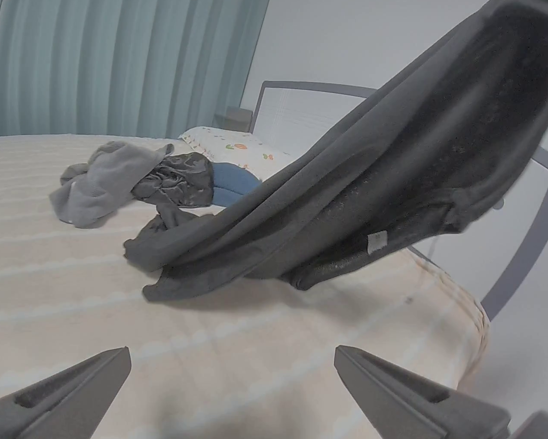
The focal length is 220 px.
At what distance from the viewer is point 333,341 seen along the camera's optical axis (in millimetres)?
269

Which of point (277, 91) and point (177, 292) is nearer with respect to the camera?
point (177, 292)

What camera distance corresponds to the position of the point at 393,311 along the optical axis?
0.371m

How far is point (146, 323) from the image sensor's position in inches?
7.75

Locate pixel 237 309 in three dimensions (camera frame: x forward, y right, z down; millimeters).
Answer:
(264, -44, 113)

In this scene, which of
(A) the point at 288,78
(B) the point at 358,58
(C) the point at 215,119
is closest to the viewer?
(B) the point at 358,58

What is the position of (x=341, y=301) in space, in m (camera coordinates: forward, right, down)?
(0.348, 0.113, 0.131)

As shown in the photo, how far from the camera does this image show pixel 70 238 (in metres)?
0.252

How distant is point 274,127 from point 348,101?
1.535 ft

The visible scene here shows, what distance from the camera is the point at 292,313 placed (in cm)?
29.2

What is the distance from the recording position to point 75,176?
1.209 ft

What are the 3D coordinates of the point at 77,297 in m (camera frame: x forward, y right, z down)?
(0.181, -0.221, 0.086)

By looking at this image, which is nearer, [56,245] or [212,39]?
[56,245]

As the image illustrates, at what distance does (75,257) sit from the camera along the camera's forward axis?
228 mm

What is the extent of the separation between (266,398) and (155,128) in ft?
5.258

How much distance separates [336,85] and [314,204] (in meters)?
0.931

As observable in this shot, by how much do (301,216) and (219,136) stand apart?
3.002ft

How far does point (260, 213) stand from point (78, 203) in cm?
31.5

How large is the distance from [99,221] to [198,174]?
0.758 feet

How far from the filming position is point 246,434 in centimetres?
13.7

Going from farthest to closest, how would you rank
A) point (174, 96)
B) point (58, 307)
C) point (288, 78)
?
point (174, 96)
point (288, 78)
point (58, 307)

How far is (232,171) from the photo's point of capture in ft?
1.707

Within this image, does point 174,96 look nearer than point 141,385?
No
